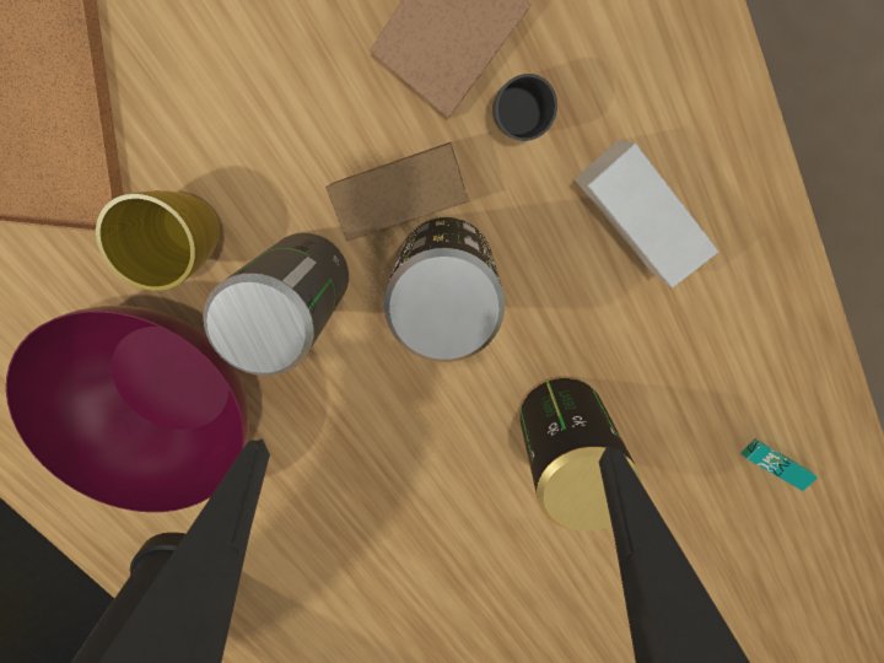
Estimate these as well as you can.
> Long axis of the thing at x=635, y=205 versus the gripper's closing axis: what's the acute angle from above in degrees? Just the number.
45
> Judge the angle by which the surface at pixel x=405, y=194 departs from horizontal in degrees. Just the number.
0
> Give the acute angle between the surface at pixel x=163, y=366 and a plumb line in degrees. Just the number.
90
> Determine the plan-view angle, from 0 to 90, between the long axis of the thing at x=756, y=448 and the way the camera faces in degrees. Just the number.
62
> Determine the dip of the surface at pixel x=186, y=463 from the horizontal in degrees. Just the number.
54
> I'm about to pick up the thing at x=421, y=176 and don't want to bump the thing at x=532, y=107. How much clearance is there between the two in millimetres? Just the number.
33
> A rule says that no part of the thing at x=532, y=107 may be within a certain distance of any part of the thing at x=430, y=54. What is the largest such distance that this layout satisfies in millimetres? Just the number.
16
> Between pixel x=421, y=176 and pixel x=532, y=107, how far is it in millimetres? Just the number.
94
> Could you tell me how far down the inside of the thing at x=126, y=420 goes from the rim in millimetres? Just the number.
66
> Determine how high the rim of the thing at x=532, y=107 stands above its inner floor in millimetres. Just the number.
41
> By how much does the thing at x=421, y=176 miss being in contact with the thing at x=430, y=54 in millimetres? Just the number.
16
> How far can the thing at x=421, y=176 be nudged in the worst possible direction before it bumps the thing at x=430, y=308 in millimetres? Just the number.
8
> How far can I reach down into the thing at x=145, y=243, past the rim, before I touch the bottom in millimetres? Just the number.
63
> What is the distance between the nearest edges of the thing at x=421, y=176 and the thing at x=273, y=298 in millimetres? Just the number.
17
